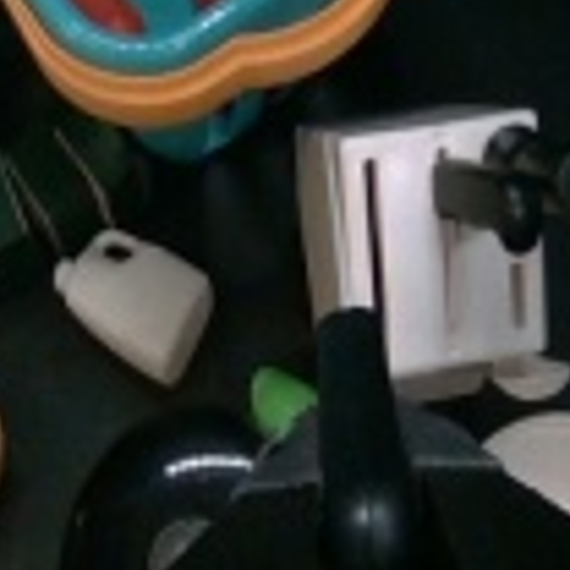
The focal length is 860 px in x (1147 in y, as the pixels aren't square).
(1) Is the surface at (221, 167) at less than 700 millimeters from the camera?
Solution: yes
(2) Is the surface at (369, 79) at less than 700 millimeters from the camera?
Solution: yes
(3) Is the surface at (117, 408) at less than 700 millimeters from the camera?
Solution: yes
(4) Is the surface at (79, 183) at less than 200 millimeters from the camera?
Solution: no
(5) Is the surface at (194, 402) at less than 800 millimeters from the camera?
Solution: yes
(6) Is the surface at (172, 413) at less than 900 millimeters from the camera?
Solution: yes
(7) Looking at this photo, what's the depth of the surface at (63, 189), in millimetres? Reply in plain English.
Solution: The depth is 406 millimeters.
